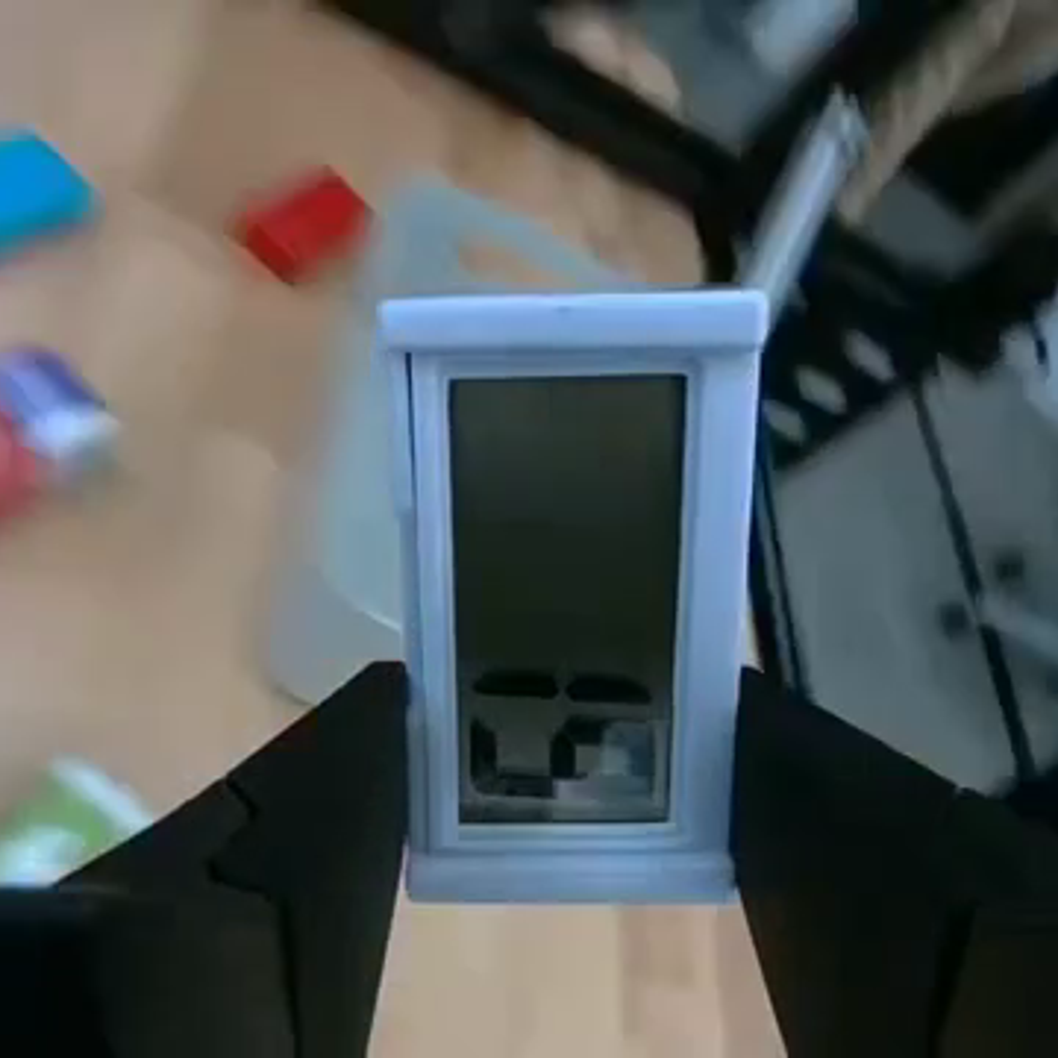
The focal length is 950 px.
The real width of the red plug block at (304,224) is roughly 4 cm.
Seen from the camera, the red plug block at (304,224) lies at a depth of 42 cm.
